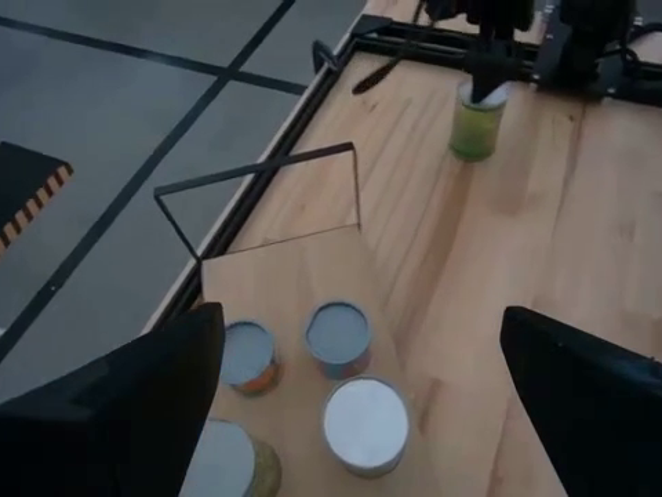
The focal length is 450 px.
Relative to the camera, the point at x=337, y=100 sits at a depth of 74.9 centimetres.
From where the picture was taken, the point at x=193, y=435 is about 8.8 centimetres away.
Of the point at x=193, y=44 and the point at x=487, y=416, the shallower in depth is the point at x=487, y=416.
Of the point at x=134, y=135 and the point at x=151, y=325, the more distant from the viewpoint is the point at x=134, y=135.
The distance separating the point at x=193, y=44 and the point at x=134, y=135 is roughly 69.2 centimetres.
The point at x=148, y=203 appears at a camera distance of 180.7 centimetres.
